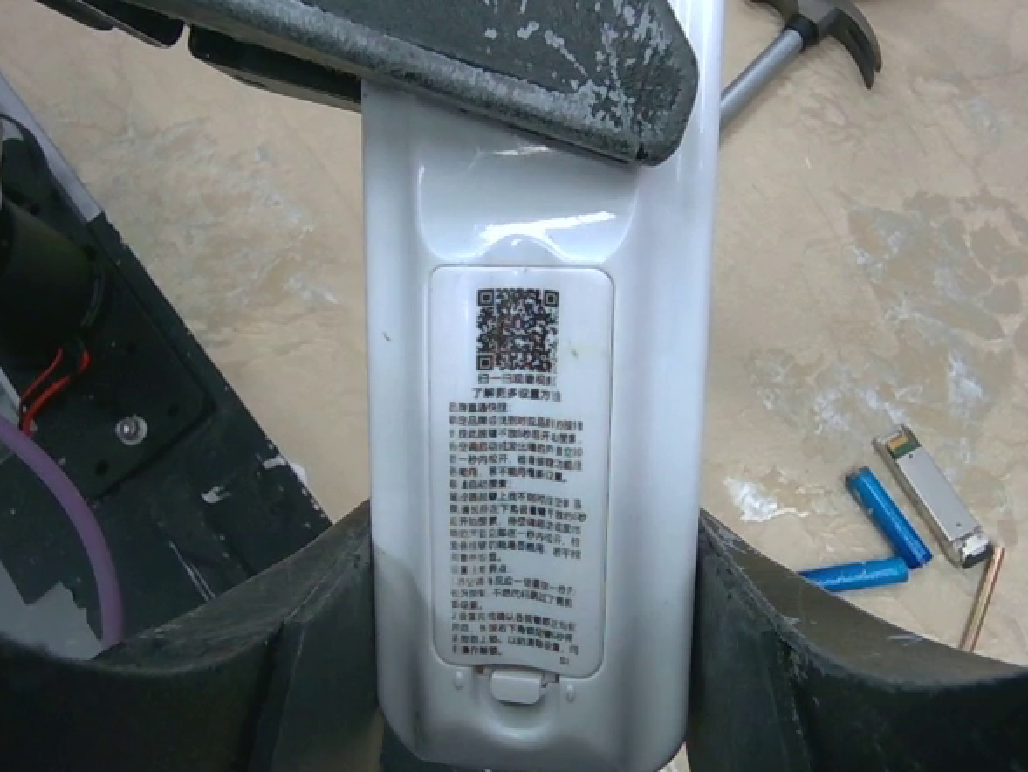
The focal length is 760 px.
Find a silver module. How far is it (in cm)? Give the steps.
Location: (953, 526)
Edge pixels: (892, 433), (978, 562)
Span in the image = √((978 - 892)² + (562 - 433)²) = 155 px
Actual span ≈ 5.7 cm
Distance = focal length × actual span / span in the image = 760 × 5.7 / 155 = 27.9 cm
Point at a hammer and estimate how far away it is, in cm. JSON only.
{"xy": [815, 7], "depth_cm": 35.2}
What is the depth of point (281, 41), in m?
0.08
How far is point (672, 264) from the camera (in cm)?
9.7
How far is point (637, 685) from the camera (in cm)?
10.5
